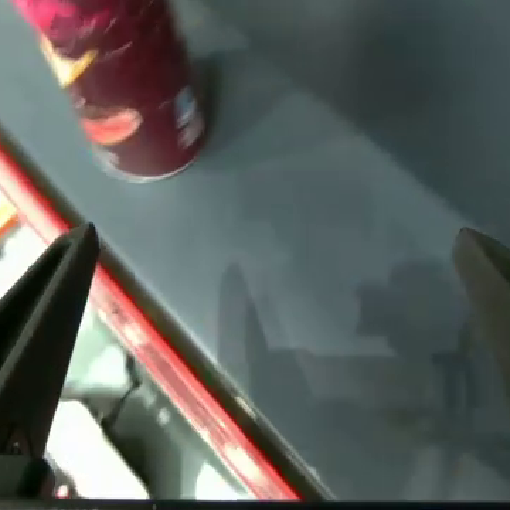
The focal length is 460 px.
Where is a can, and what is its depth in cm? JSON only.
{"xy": [111, 43], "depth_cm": 16.7}
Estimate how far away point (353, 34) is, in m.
0.280
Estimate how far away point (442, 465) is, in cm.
20.2
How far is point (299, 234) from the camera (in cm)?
24.1
